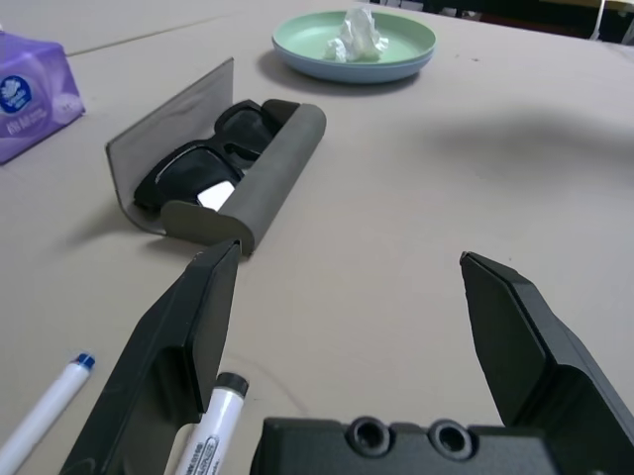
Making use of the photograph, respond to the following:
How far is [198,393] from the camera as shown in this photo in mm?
86

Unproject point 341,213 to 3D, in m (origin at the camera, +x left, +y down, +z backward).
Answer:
(-0.016, -0.017, -0.251)

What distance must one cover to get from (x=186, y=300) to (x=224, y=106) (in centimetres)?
25.4

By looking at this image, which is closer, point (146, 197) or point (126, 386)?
point (126, 386)

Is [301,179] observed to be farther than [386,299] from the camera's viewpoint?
Yes

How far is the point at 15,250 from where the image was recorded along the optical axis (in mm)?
209

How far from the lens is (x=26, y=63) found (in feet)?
0.885

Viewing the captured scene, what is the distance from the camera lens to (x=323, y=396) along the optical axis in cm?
15.8

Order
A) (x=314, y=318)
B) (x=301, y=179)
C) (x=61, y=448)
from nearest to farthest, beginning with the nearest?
(x=61, y=448)
(x=314, y=318)
(x=301, y=179)

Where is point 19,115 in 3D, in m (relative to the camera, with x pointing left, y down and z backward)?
(0.207, -0.087, -0.271)

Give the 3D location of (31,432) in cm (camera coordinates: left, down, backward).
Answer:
(10.3, 7.0, -14.1)

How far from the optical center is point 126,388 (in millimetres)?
70

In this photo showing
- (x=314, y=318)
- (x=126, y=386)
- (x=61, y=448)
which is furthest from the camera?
(x=314, y=318)

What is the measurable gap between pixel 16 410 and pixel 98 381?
0.028 meters

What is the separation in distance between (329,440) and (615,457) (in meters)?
0.052

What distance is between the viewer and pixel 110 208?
0.789 feet

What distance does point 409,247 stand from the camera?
0.751ft

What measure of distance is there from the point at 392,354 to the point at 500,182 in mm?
182

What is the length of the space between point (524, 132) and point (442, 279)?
230mm

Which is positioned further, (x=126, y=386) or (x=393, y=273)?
(x=393, y=273)

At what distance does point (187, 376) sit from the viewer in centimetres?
8.3

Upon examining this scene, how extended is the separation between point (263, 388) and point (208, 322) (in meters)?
0.078

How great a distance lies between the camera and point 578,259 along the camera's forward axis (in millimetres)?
230
